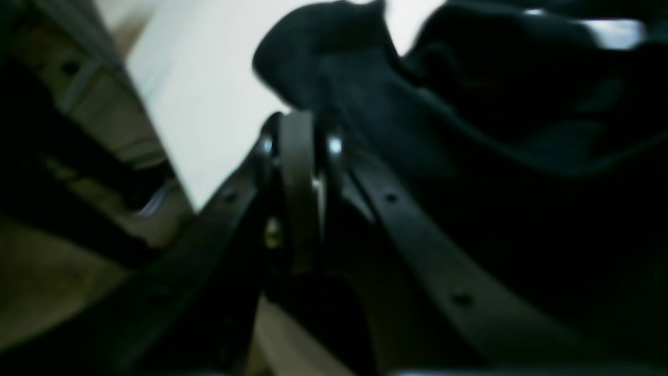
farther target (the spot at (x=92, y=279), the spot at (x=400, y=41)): The spot at (x=92, y=279)
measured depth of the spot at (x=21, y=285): 140.1 cm
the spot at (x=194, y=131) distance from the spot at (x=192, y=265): 22.6 cm
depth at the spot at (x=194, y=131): 27.0 cm
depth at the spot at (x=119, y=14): 37.7 cm
